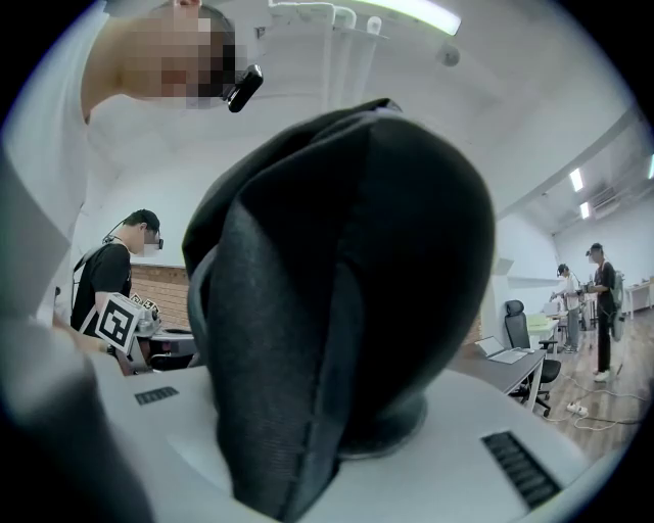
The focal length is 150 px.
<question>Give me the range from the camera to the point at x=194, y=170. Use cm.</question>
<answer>121.4 cm</answer>
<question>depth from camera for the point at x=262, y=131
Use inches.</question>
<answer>52.9 in</answer>
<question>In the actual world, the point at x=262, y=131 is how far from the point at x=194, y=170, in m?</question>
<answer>0.864 m</answer>
